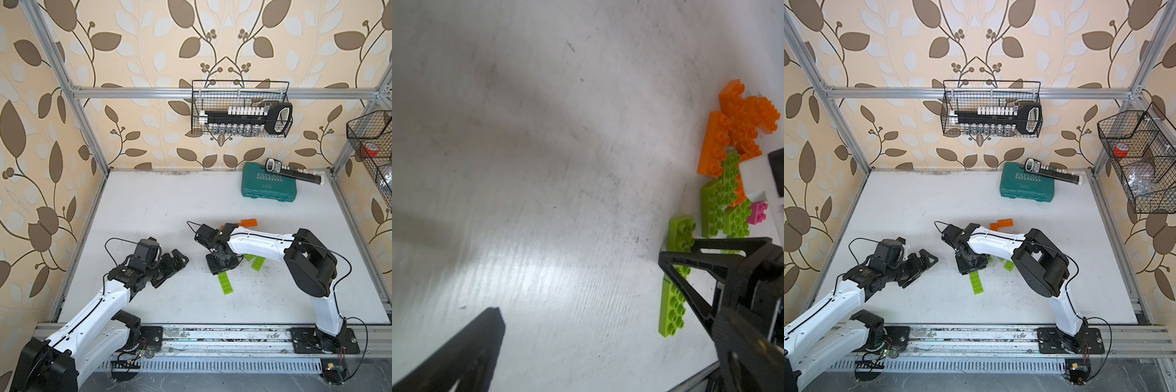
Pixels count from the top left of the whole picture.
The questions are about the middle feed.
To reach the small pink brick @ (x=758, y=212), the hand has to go right.
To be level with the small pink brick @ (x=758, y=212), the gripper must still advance 9 in.
